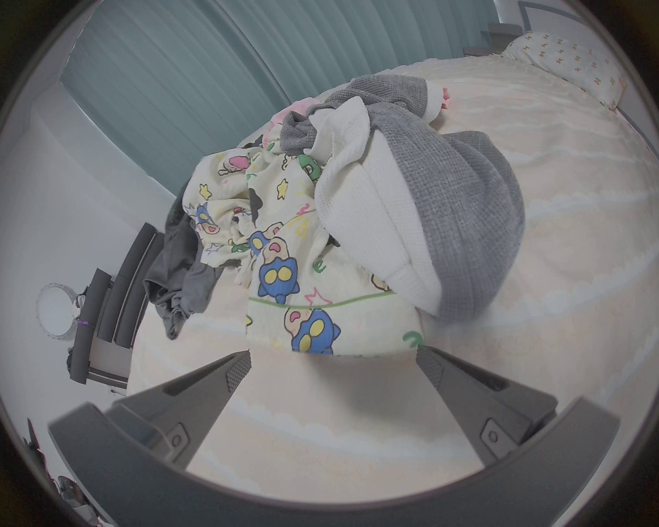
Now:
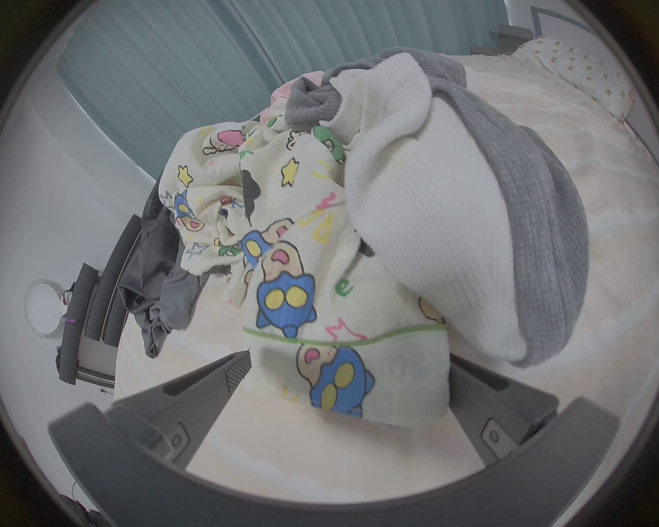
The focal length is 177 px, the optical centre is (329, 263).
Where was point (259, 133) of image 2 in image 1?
[261, 158]
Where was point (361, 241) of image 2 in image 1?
[330, 235]
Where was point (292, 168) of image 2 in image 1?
[284, 186]
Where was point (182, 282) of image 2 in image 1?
[201, 275]
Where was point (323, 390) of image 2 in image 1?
[301, 339]
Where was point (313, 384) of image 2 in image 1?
[294, 335]
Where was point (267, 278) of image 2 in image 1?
[266, 262]
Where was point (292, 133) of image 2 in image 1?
[286, 156]
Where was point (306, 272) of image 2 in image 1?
[291, 256]
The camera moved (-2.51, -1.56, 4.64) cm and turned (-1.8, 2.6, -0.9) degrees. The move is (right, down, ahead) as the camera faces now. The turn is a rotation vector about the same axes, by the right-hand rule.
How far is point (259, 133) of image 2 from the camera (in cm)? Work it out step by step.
Same point in image 1: (261, 158)
Lens distortion: too large to triangulate
Depth by eye ≈ 13.7 cm
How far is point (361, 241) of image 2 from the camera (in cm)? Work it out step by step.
Same point in image 1: (330, 235)
Lens distortion: small
Without the rotation = (330, 235) rotated by (1.8, -2.6, 0.9) degrees = (322, 229)
Parallax in x = 322 − 361 = -39 px
Pixels from centre = 322 − 329 = -7 px
Depth = (focal length × move right − pixels from centre × move ahead) / parallax = (177 × (-2.51) − (-7) × 4.64) / (-39) = (-444.27 − (-32.48)) / (-39) = -411.79 / (-39) = 10.6 cm
